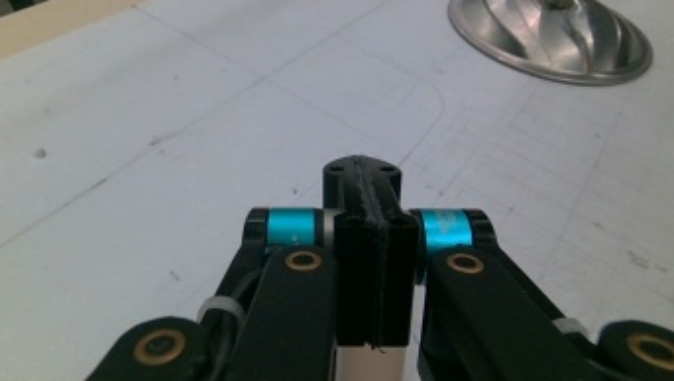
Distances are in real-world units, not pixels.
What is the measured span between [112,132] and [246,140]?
2.78 inches

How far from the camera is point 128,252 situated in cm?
17.5

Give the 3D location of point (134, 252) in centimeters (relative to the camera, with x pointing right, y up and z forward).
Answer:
(-8.5, -2.6, 17.5)

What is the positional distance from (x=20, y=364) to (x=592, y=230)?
24.1 cm

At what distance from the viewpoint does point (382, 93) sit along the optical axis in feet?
0.855

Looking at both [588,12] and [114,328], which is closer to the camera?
[114,328]

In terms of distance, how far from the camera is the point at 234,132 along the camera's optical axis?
0.745 feet

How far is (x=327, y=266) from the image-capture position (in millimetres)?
69

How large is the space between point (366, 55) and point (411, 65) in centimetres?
3.1

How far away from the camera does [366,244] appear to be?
0.250 feet

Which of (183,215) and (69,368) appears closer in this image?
(69,368)

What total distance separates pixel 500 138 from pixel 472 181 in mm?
41

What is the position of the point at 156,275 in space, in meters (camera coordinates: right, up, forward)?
(-0.073, -0.034, 0.169)

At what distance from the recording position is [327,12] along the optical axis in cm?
32.0

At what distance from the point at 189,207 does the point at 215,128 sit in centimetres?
5.4

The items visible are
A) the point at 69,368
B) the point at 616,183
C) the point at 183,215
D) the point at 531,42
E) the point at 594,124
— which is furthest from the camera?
the point at 531,42

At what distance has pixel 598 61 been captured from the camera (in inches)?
11.61

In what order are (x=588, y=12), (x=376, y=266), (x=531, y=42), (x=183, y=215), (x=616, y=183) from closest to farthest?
(x=376, y=266)
(x=183, y=215)
(x=616, y=183)
(x=531, y=42)
(x=588, y=12)

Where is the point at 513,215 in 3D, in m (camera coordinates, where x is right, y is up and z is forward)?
(0.084, -0.012, 0.208)

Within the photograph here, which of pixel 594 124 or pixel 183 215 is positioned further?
pixel 594 124

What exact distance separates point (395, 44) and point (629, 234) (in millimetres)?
182

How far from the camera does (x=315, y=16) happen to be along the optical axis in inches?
12.37

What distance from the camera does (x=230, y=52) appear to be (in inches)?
10.85
